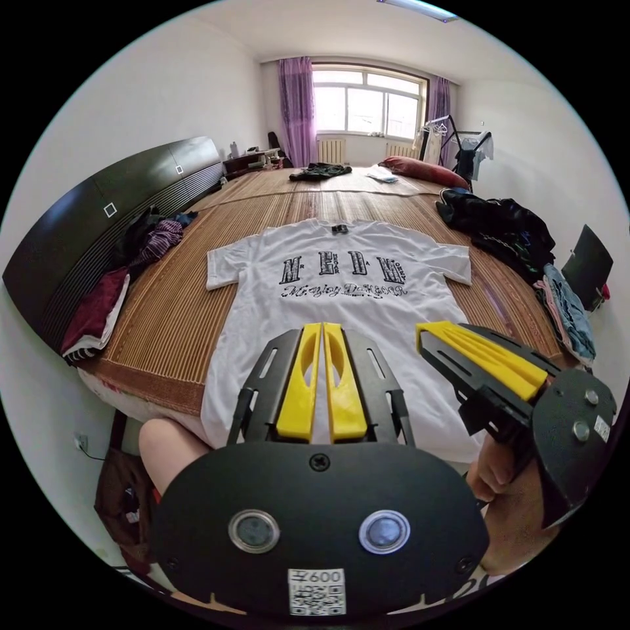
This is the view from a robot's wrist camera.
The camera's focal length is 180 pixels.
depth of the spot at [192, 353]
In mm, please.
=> 380 mm
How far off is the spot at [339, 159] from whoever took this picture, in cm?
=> 304.4 cm
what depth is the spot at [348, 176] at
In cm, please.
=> 118.0 cm
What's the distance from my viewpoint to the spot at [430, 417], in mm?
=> 256 mm
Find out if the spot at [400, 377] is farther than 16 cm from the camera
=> Yes
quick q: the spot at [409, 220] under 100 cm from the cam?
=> Yes
